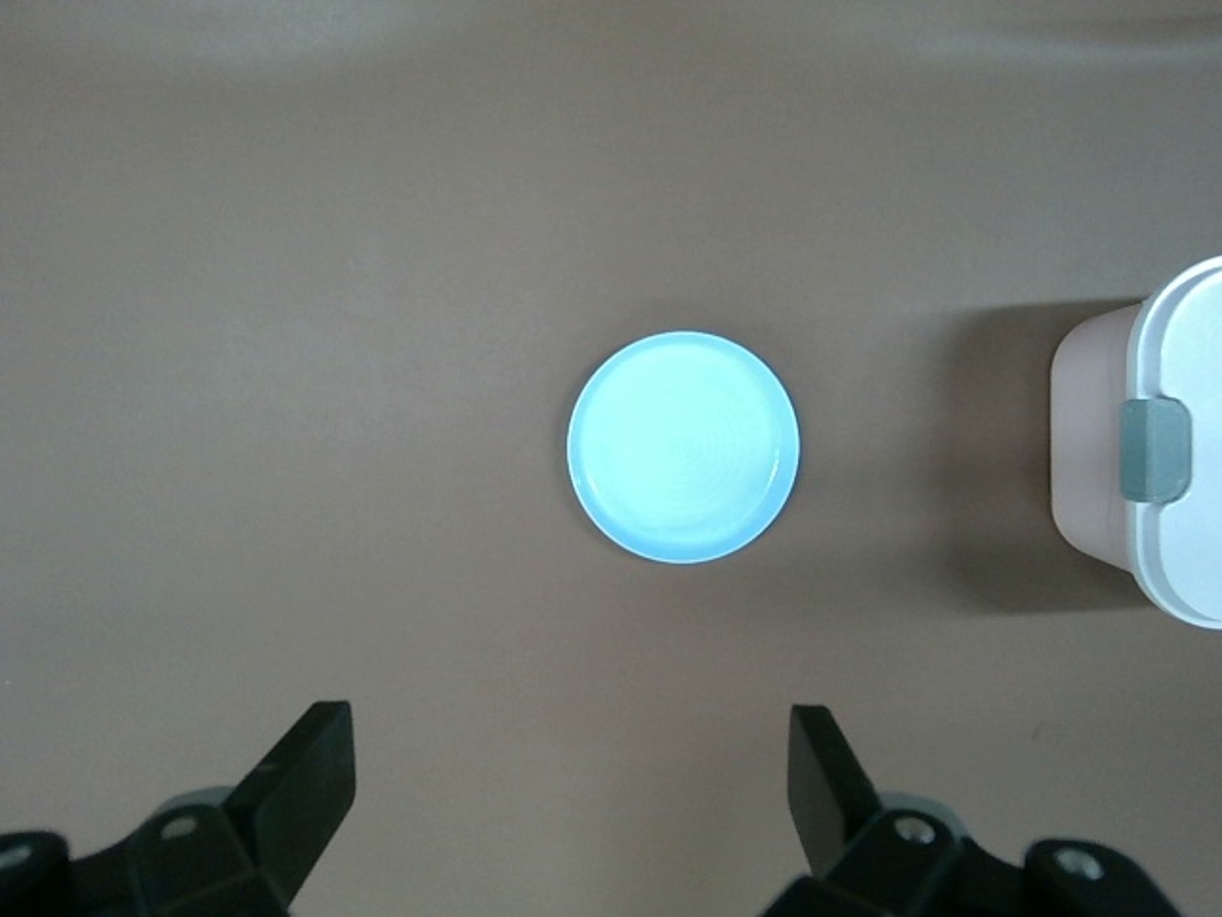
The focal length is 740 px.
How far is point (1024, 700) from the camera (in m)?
0.63
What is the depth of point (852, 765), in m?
0.13
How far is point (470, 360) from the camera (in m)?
0.61
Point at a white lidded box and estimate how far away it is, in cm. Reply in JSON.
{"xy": [1177, 554], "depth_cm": 46.6}
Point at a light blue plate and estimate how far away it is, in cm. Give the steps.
Location: (686, 447)
Opposite edges: (566, 447), (799, 447)
Apparent size = 799 − 566 = 233 px
True size ≈ 18.8 cm
Distance = focal length × true size ÷ apparent size = 740 × 18.8 ÷ 233 = 59.7 cm
